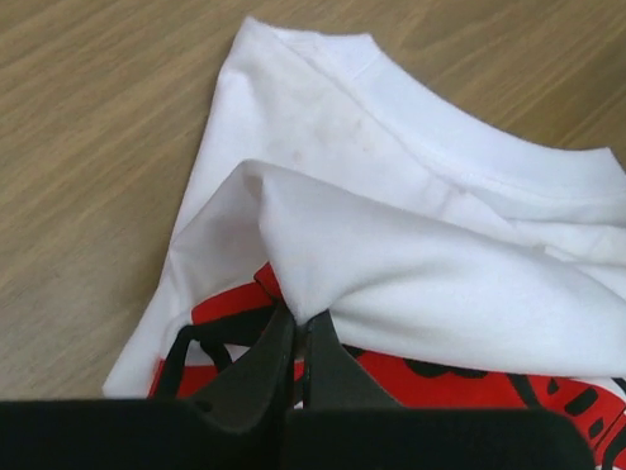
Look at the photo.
1. How far is the spot at pixel (512,162) beyond the spot at pixel (388,229) as seen from the camera?
0.083 m
2. Tell me how far into the scene the spot at pixel (349,275) sits, measured from the camera.
0.148 m
3. Now find how far the spot at pixel (297,75) is from the spot at pixel (388,229).
0.085 m
4. Is the spot at pixel (52,368) further away from the camera than the spot at pixel (338,290)? Yes or no?
yes
